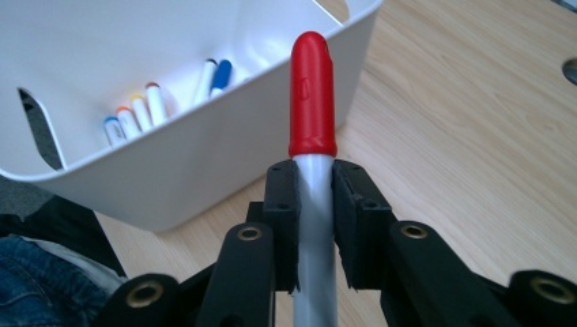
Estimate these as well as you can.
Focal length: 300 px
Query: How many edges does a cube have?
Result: Twelve edges
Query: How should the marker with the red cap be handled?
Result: It should be held firmly but gently by its white barrel so that the cap is not pulled loose.
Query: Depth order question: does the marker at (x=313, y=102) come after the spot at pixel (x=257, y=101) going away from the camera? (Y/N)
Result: N
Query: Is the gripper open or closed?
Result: The gripper is closed around a marker.
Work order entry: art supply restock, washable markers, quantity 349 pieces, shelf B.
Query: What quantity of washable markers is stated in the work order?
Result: 349 pieces
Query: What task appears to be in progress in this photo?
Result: Markers appear to be being collected in a white bin.
